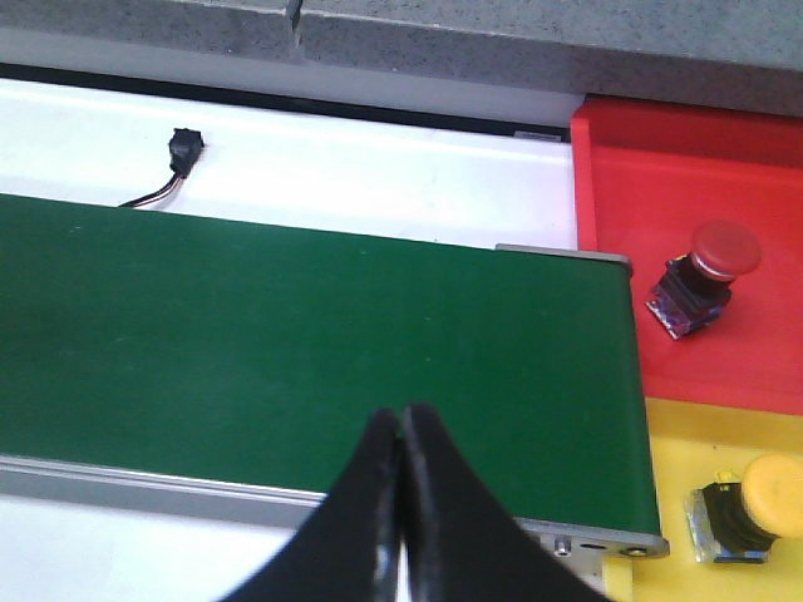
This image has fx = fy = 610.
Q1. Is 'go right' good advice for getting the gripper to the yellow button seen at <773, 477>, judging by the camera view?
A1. yes

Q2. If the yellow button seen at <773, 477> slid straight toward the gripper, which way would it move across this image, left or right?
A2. left

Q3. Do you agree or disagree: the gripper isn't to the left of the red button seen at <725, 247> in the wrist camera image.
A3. disagree

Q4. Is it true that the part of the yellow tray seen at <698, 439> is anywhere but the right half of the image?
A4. no

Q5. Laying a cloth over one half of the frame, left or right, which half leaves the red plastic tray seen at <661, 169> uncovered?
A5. left

